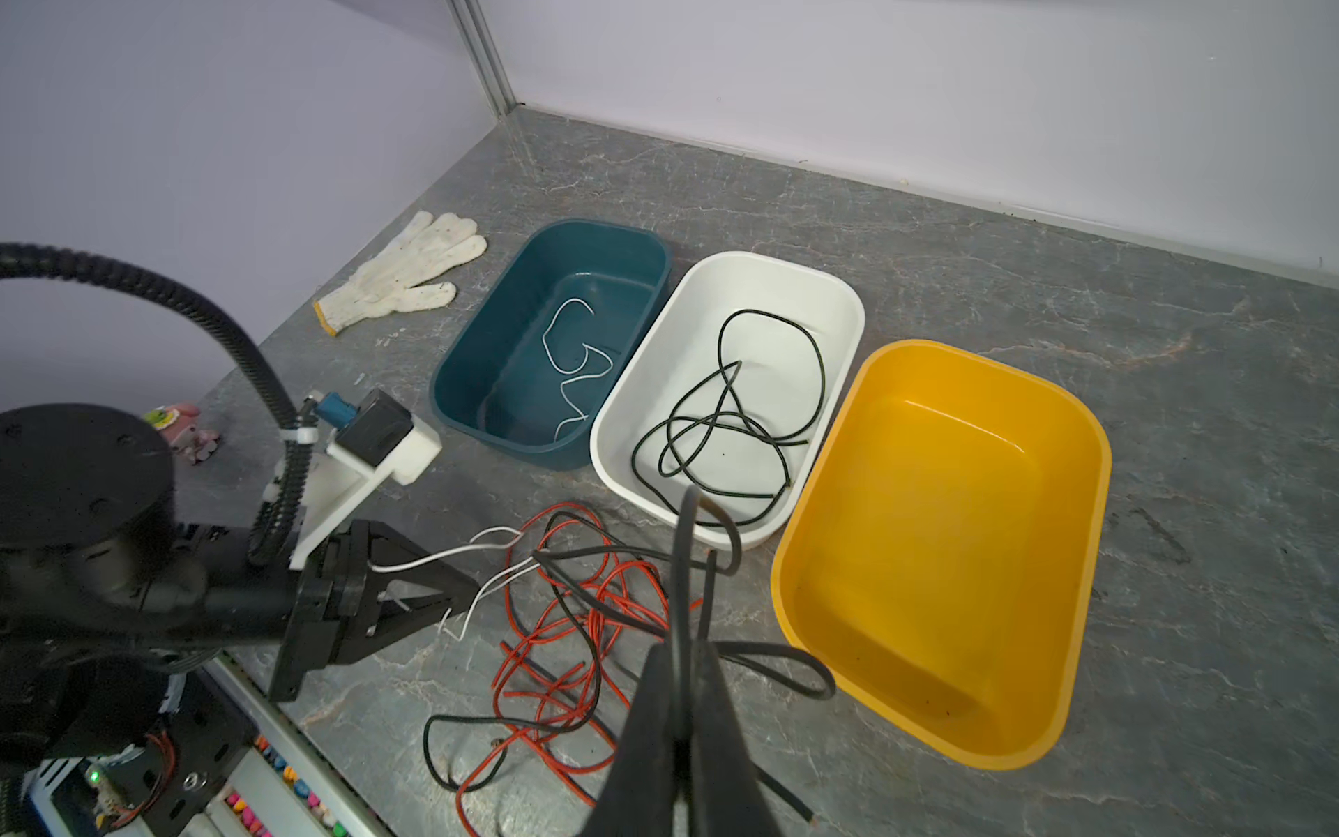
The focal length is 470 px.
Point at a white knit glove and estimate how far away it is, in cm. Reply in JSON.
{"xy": [434, 245], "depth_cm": 60.2}
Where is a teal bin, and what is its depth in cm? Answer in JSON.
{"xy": [499, 388], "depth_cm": 47.5}
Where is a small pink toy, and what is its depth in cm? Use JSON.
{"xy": [192, 443], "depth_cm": 47.1}
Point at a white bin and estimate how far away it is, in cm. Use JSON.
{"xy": [727, 283], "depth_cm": 45.9}
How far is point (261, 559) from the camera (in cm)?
24.0
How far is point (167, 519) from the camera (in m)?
0.20
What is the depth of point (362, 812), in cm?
32.2
